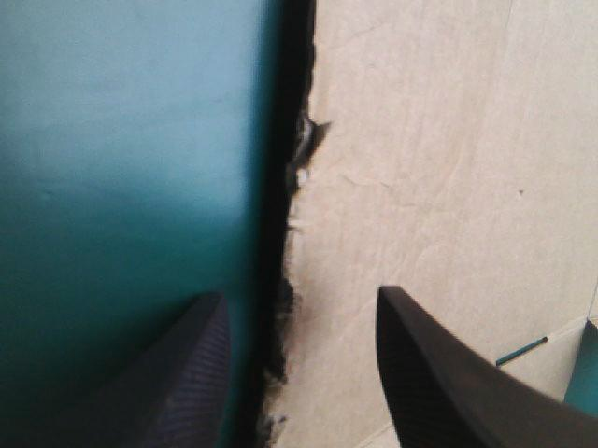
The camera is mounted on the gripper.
- How far into the scene is the point at <395, 348>, counting from the camera?
- approximately 9.9cm
- What distance is the point at <386, 365> from the camera at?
- approximately 10.8cm
- Which is farther from the spot the photo was taken from, the point at <33, 312> or the point at <506, 156>?
- the point at <506, 156>
- Would the point at <69, 121> be more than 10cm from the camera in this shot? True or false?
- false
